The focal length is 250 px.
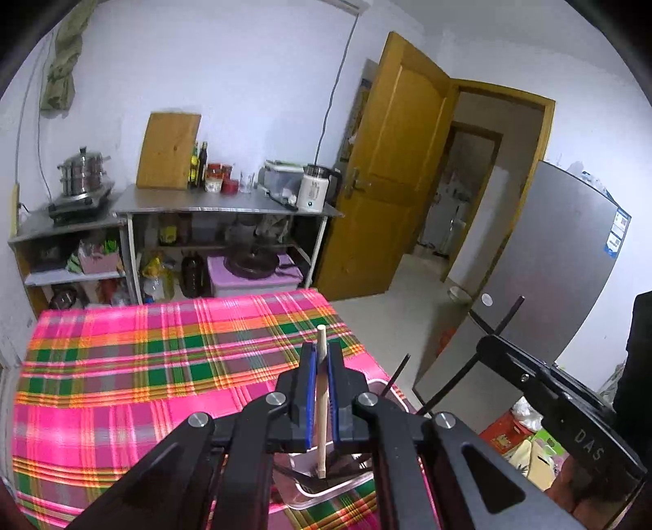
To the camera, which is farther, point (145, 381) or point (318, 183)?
point (318, 183)

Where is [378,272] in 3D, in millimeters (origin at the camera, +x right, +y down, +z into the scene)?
(457, -103, 2036)

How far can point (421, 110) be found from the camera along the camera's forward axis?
4.192ft

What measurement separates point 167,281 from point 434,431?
1599 mm

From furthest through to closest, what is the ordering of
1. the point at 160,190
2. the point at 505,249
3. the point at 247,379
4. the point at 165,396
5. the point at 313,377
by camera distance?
1. the point at 160,190
2. the point at 505,249
3. the point at 247,379
4. the point at 165,396
5. the point at 313,377

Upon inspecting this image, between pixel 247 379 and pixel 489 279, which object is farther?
pixel 489 279

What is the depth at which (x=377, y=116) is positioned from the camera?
3.908ft

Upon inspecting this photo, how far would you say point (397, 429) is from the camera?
64 millimetres

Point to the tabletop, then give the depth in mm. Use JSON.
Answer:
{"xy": [122, 367], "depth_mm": 315}

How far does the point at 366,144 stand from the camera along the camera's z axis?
127.7 cm

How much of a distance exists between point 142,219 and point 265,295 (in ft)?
3.333

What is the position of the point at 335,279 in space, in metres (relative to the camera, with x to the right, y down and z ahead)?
(0.090, -0.043, 1.783)

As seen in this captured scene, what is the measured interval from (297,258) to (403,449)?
5.295 feet

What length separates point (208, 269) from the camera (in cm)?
132.5

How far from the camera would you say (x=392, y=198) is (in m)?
1.633

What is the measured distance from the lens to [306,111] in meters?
1.327

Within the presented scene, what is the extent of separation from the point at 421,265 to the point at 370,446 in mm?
3379

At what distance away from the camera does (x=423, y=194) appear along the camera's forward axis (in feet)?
5.852

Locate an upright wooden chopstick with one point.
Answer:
[321,408]
